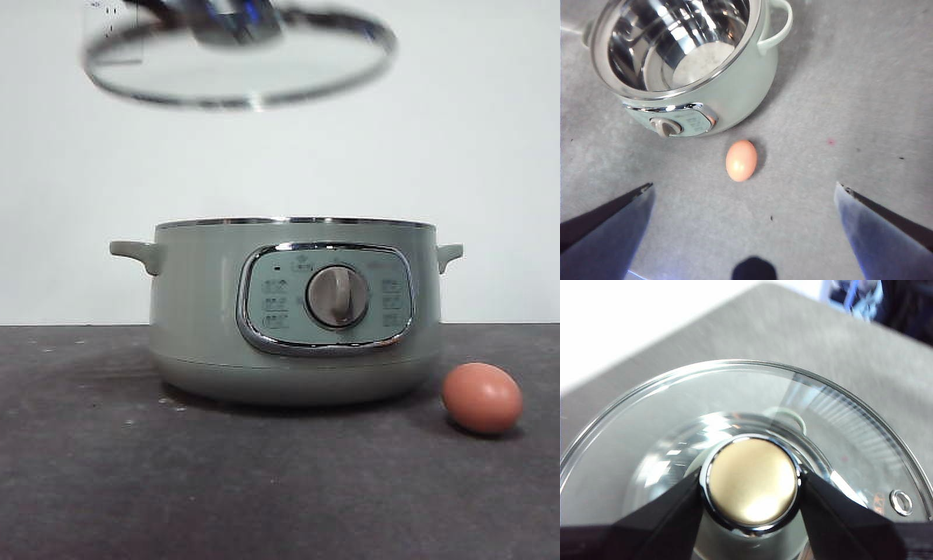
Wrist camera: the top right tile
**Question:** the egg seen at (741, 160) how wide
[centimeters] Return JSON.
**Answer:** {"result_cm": 4.3}

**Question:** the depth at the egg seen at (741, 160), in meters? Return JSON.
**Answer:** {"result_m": 0.351}

